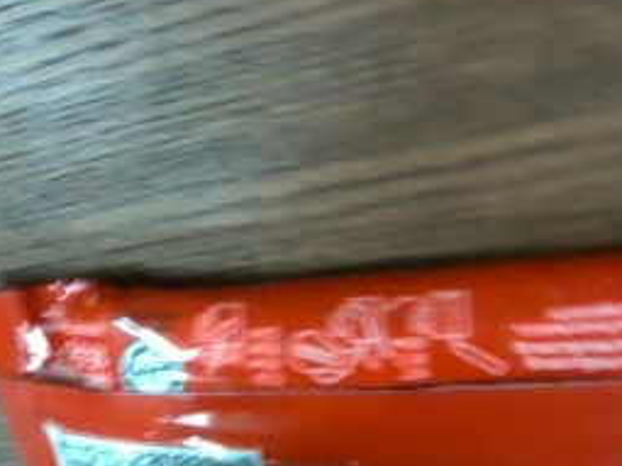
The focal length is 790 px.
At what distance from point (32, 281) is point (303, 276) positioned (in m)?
0.037

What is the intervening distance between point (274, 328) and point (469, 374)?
0.073 ft

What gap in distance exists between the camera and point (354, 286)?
90mm

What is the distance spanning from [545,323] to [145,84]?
2.00 inches

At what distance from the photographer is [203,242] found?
0.094 meters

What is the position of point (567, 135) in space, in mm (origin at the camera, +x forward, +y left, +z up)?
(80, -25, 10)

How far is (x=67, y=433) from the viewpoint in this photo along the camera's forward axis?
10.2 centimetres

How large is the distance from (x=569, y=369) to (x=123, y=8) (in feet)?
0.203

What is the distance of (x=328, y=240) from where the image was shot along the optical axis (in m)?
0.090

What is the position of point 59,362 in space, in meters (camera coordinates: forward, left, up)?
(0.100, 0.032, -0.017)

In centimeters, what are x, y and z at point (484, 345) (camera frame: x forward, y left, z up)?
(8.6, -1.8, -1.2)

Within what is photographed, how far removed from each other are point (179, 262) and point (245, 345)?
0.013 m

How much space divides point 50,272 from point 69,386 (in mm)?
15

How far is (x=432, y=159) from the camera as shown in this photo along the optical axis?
0.276 feet

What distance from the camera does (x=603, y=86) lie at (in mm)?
78

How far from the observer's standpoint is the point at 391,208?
0.286 feet

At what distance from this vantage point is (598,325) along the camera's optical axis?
8.3 cm

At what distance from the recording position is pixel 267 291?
93 mm
